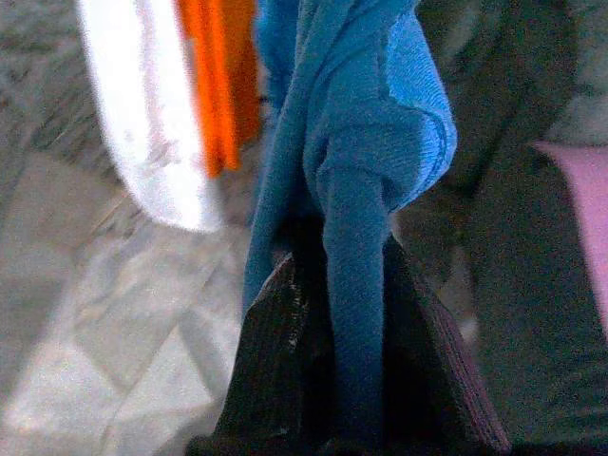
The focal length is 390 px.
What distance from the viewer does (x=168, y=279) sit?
32.32 inches

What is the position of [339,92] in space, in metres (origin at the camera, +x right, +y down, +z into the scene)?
(0.007, -0.026, 0.075)

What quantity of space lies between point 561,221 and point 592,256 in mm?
64

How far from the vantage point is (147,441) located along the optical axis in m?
0.654

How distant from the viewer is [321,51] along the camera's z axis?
82 mm

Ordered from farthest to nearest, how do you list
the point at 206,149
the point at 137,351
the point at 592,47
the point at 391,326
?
the point at 137,351
the point at 206,149
the point at 592,47
the point at 391,326

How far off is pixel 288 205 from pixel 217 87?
51.1 cm

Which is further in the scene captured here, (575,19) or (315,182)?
(575,19)

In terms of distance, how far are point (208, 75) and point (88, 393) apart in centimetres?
59.6

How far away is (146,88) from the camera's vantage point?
58.0 cm

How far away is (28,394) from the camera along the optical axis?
27.26 inches

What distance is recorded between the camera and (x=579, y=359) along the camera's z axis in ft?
1.321

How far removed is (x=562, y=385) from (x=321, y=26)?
1.668 feet

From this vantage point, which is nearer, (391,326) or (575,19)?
(391,326)

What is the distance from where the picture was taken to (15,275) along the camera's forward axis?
0.824m

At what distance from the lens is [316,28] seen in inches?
3.25

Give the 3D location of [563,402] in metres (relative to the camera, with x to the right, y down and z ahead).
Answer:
(0.294, 0.200, 0.433)

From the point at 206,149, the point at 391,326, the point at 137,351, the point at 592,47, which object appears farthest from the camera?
the point at 137,351

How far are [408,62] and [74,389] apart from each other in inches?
32.62

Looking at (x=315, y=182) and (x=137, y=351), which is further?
(x=137, y=351)

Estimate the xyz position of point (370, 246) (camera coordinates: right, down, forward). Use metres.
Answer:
(0.011, 0.004, 0.063)

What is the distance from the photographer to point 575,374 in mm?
409
